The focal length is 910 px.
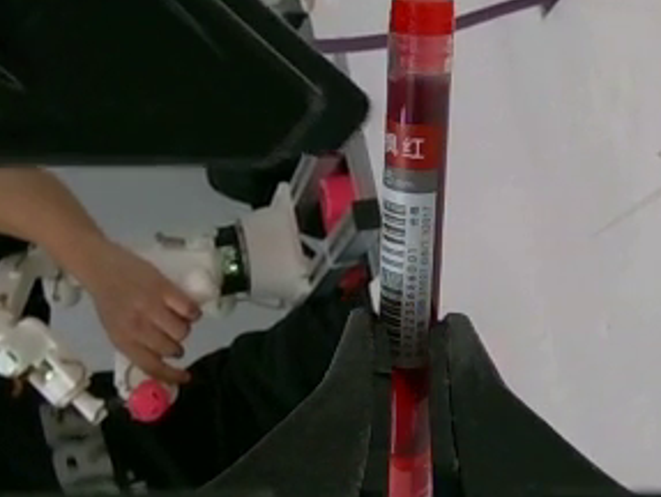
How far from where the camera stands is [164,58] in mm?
112

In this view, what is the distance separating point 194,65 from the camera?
112mm

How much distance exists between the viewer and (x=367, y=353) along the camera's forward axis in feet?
0.399

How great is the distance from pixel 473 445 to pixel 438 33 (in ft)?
0.210

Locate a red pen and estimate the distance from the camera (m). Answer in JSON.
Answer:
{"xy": [418, 60], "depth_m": 0.130}

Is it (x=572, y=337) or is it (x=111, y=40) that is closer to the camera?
(x=111, y=40)

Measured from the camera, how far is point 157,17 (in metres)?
0.111

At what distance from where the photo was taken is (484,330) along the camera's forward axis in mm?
659

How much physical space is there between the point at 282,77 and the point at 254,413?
0.960 metres

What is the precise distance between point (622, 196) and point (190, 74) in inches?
14.39

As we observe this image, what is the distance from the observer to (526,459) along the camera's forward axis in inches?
3.36

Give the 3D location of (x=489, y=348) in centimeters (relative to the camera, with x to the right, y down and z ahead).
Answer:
(11.6, 7.2, 65.5)

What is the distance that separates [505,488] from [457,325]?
0.060 m

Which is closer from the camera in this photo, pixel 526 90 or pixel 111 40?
pixel 111 40

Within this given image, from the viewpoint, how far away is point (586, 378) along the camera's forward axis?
512mm

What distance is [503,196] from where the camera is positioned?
0.586 metres

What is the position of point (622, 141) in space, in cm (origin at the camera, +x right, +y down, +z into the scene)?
(14.3, -5.2, 43.1)
